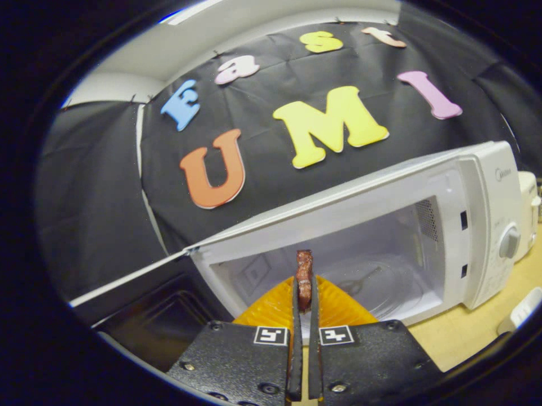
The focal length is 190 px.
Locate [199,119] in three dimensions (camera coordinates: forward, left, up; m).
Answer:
(0.768, 0.369, 0.462)

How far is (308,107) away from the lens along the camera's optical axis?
618mm

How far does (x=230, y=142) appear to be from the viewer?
2.334 feet

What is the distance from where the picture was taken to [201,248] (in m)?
0.21

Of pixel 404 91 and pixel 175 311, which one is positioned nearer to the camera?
pixel 175 311

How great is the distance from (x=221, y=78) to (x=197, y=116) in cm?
29.0

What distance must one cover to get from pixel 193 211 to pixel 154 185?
12.39 inches

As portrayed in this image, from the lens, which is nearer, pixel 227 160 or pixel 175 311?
pixel 175 311

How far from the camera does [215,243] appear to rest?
0.683 feet

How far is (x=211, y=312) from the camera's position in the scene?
0.585 ft

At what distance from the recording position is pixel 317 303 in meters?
0.09

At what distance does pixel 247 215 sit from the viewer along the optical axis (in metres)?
0.69

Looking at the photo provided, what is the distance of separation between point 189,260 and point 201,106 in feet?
2.96

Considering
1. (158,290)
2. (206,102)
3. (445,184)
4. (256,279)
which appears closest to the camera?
(445,184)

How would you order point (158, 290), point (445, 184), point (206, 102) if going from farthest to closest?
point (206, 102) > point (158, 290) > point (445, 184)

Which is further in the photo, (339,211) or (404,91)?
(404,91)

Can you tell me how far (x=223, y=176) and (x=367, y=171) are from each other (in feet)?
1.80

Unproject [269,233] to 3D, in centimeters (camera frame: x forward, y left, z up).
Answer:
(18.2, 0.2, -3.5)

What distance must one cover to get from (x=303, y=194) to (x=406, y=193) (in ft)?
1.66

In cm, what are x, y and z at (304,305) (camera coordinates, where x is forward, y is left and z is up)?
(10.3, -2.0, -7.8)

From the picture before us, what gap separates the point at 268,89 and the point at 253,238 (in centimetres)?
77.7

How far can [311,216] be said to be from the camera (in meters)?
0.16

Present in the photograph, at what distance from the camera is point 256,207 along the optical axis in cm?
67.9
